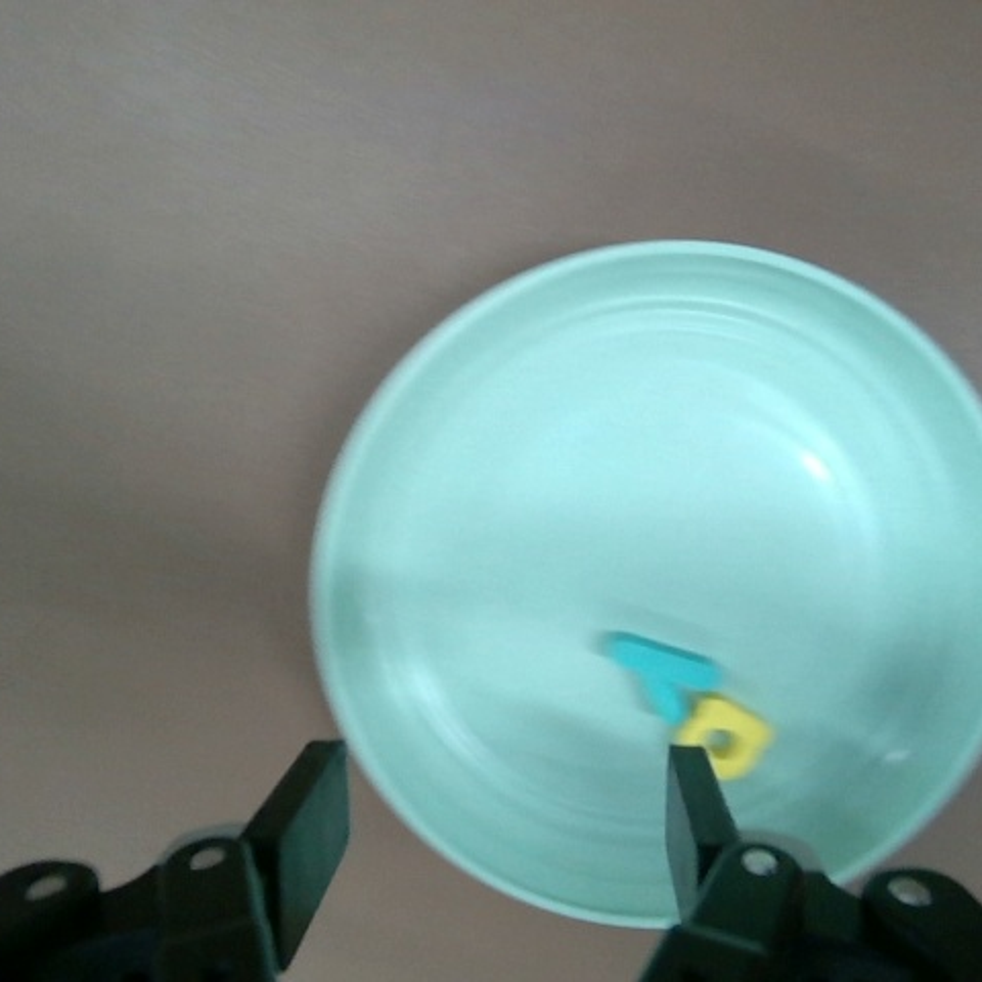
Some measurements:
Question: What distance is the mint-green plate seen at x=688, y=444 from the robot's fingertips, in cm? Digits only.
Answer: 11.3

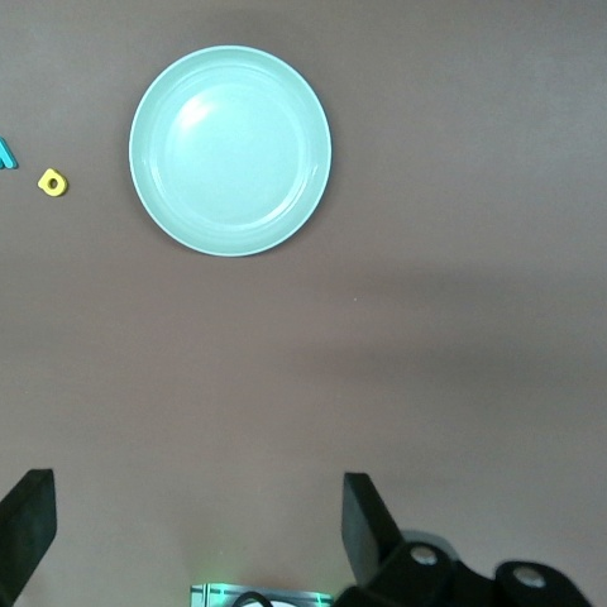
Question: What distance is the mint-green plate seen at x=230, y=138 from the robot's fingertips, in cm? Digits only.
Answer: 40.2

